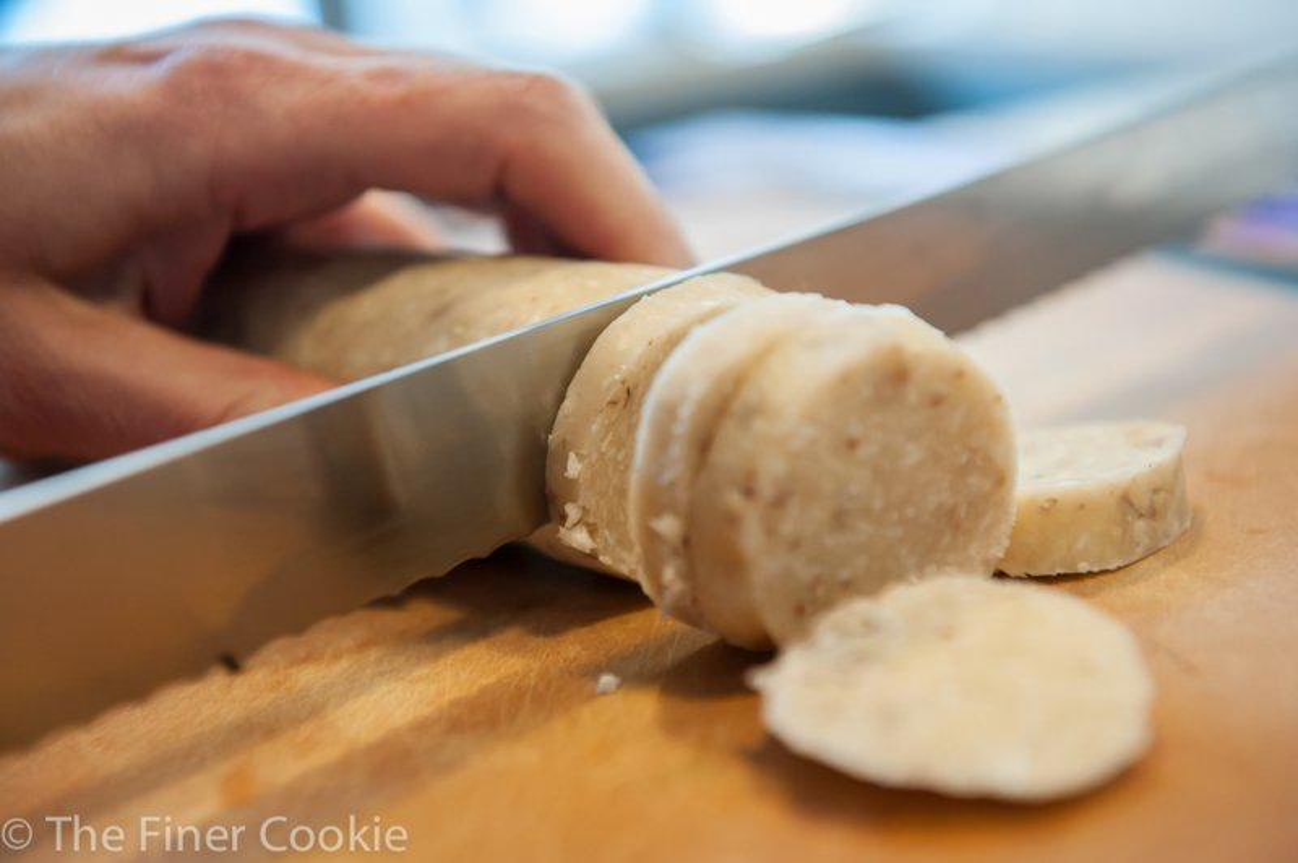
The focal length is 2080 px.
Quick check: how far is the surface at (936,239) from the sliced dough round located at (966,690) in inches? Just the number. 4.5
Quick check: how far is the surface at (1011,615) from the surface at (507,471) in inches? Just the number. 2.7
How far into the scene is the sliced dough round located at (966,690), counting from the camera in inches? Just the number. 9.0
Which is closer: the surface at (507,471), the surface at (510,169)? surface at (507,471)
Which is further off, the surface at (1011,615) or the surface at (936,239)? surface at (936,239)
